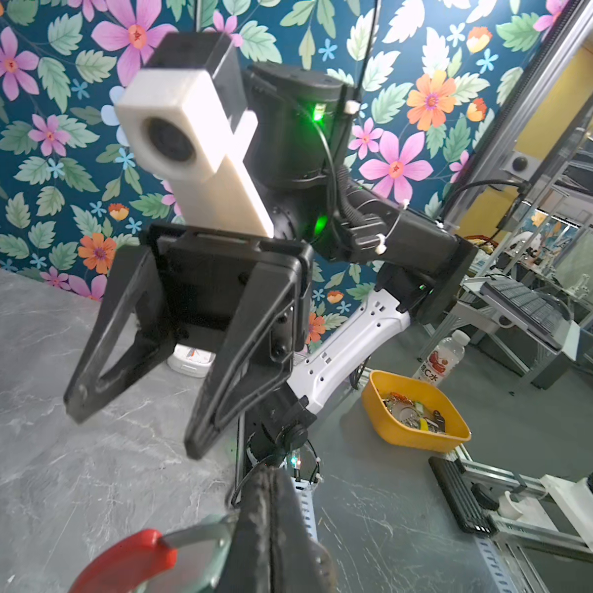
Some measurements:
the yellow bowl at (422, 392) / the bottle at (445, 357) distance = 11.4 cm.
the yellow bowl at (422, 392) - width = 26.4 cm.
